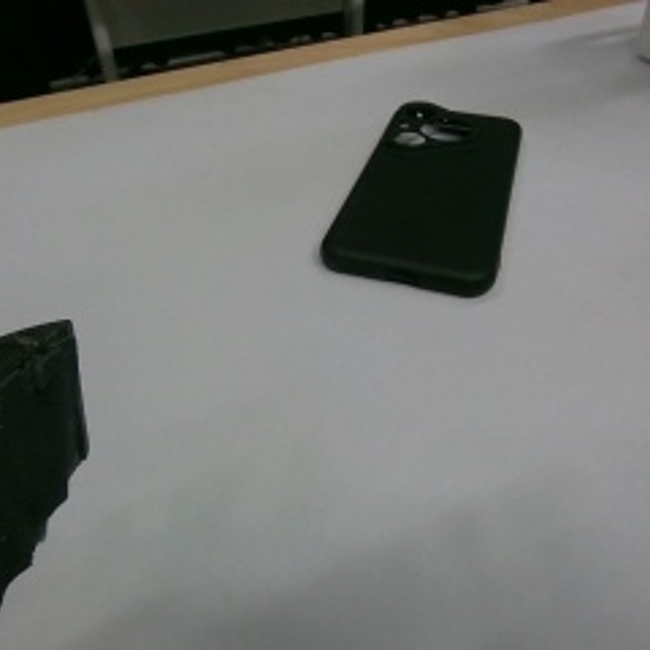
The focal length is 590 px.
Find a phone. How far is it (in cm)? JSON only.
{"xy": [426, 196], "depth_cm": 28.8}
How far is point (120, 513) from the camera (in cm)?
17.8
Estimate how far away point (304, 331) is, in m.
0.23
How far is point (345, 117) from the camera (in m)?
0.38
